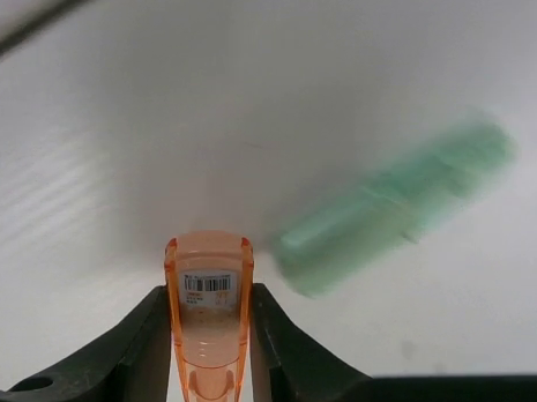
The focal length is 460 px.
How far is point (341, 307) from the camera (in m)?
0.20
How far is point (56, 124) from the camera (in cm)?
13.4
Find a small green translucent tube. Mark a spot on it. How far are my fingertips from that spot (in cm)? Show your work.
Where the fingertips would meet: at (211, 295), depth ≈ 14.9 cm
Small green translucent tube: at (405, 199), depth ≈ 16.8 cm
Forward = object depth − fingertip depth = 16.8 − 14.9 = 1.9 cm
Right of the fingertips ≈ 7.1 cm
Down from the fingertips ≈ -3.3 cm
Distance = √(forward² + right² + down²) = √(1.9² + 7.1² + (-3.3)²) = 8.1 cm
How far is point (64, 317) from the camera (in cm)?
17.2
